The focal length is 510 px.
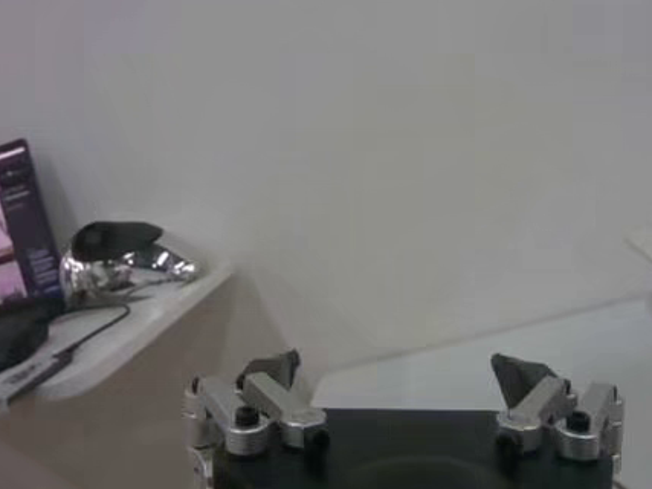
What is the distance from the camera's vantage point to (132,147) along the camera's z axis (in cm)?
76.3

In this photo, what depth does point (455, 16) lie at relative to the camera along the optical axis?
24.49 inches

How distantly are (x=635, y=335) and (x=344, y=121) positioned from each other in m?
0.455

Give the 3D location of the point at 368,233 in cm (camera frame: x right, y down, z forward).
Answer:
(6.2, -1.6, 70.7)

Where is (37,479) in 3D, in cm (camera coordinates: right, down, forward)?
(-50.2, 41.0, 93.1)

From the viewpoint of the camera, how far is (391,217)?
694 mm

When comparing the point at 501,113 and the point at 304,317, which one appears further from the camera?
the point at 304,317

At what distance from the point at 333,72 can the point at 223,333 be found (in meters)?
0.420

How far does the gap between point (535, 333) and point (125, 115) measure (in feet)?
2.138

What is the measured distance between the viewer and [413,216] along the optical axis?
2.253ft

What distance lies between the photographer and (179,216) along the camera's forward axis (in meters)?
0.768

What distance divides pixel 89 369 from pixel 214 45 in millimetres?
453

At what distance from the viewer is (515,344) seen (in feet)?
2.115

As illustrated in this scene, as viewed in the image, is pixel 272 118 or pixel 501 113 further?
pixel 272 118

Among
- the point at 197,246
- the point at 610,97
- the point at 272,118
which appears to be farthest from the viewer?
the point at 197,246

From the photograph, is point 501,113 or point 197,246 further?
point 197,246

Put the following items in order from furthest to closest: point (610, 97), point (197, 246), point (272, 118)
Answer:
point (197, 246), point (272, 118), point (610, 97)

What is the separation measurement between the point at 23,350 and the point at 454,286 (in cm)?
51.8

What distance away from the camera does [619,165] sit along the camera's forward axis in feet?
2.012

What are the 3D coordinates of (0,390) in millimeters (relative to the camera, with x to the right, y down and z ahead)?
(-263, 119, 436)

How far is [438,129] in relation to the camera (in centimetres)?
65.5

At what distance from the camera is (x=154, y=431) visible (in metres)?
0.860

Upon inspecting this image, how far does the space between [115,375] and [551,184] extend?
2.405 ft
